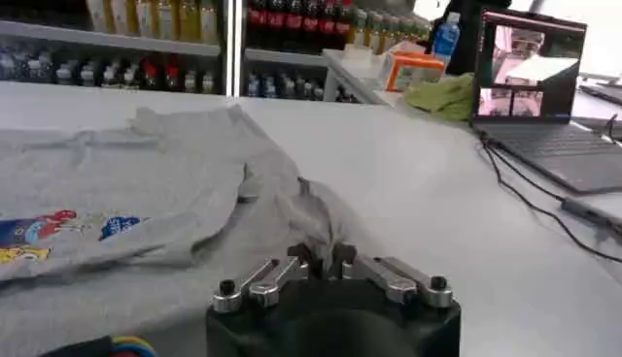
- Pixel (39,35) or the laptop screen at (530,53): which one is nearer the camera?
A) pixel (39,35)
B) the laptop screen at (530,53)
- B) the laptop screen at (530,53)
- Report the point-to-point distance between the laptop screen at (530,53) and pixel (39,35).
A) 147.0 centimeters
B) 51.8 centimeters
C) 87.2 centimeters
D) 247.7 centimeters
- A) 147.0 centimeters
- Which is the closer of the two, pixel (123,198) or pixel (271,67)?
A) pixel (271,67)
B) pixel (123,198)
- B) pixel (123,198)
- Looking at this photo, what's the depth of pixel (279,205)?
A) 19.3 centimeters
B) 34.6 centimeters
- B) 34.6 centimeters
- From where this photo was taken, how far away is pixel (333,52)?
A) 117.5 centimeters
B) 27.6 centimeters
C) 44.7 centimeters
D) 72.5 centimeters
- A) 117.5 centimeters
- whats closer to the camera pixel (452,253) or pixel (604,243)
A) pixel (452,253)
B) pixel (604,243)
- A) pixel (452,253)
- So how far is pixel (333,52) from pixel (123,198)?
A) 101.6 centimeters
B) 50.1 centimeters
- A) 101.6 centimeters
